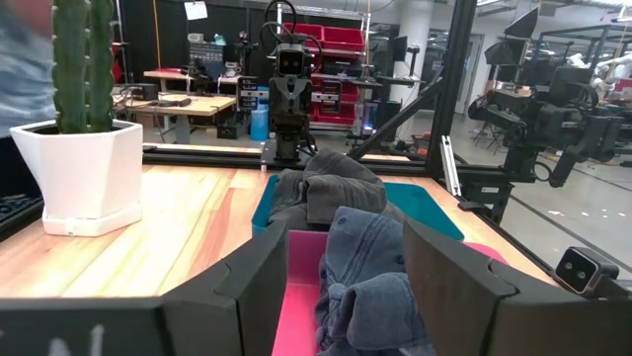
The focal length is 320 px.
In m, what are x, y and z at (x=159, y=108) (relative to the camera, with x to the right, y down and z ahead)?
(-0.946, -0.433, 1.890)

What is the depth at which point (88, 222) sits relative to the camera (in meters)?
0.429

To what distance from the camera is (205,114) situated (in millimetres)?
1906

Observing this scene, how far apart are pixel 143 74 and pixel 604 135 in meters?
4.565

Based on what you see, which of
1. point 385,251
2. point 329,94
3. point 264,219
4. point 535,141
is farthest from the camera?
point 535,141

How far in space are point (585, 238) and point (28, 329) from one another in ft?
10.934

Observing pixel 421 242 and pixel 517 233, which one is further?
pixel 517 233

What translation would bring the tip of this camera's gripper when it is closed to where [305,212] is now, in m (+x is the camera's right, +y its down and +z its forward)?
(-0.025, 0.017, 0.267)

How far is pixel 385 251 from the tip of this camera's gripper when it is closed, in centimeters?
20.7

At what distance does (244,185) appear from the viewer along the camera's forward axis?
66.1cm

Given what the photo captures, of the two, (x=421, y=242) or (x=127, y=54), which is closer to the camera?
(x=421, y=242)

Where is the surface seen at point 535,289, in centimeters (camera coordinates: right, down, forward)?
(4.1, 2.1, 6.0)

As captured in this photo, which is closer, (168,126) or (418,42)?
(168,126)

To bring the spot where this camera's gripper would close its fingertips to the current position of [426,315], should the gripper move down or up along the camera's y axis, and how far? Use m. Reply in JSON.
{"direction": "down", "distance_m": 0.018}

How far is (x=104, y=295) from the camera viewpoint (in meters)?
0.337

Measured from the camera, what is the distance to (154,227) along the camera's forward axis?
0.475m

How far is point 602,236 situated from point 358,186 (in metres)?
3.205

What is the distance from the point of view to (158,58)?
4.067 metres

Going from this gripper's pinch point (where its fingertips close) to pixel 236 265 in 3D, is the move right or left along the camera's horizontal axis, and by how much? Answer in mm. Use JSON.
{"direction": "left", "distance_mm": 29}

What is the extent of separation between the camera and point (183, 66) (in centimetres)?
404.9

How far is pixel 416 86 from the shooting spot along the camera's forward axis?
4.478 m

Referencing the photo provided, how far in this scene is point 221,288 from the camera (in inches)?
2.47

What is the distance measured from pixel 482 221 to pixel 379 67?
4109 millimetres

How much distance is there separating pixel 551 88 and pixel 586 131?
0.120m

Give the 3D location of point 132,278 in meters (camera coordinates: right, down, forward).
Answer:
(-0.215, 0.112, 0.366)

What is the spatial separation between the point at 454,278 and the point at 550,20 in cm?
508.7

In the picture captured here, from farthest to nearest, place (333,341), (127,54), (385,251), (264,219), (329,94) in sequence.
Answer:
(127,54) > (329,94) > (264,219) > (385,251) > (333,341)
